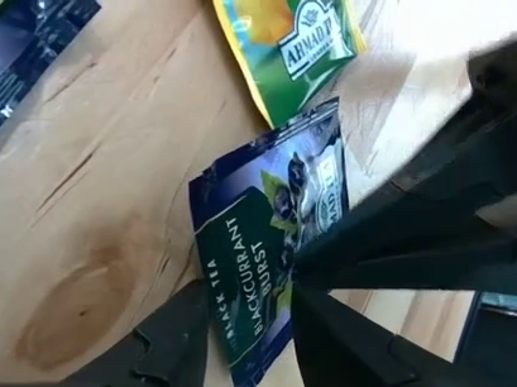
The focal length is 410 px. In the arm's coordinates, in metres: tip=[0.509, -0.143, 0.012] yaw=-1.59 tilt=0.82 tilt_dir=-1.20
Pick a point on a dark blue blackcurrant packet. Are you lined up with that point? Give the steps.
Dark blue blackcurrant packet: pixel (269, 240)
Where the gripper would land, going straight down: (255, 302)
Error right in the image ≈ 0.005 m
Error up in the image ≈ 0.016 m
Image right, in the arm's axes = (cos(yaw), sin(yaw)) = (cos(-1.59), sin(-1.59)) = (-0.019, -1.000)
Image up, in the arm's axes = (-sin(yaw), cos(yaw)) = (1.000, -0.019)
Move = error right × image right + error up × image up = 0.005 × (-0.019, -1.000) + 0.016 × (1.000, -0.019) = (0.016, -0.005) m
Goal = tip + move = (0.509, -0.143) + (0.016, -0.005) = (0.525, -0.148) m
Distance to move = √(0.016² + (-0.005)²) = 0.017 m
Lined up (within 0.02 m)? 0.017 < 0.02, so yes
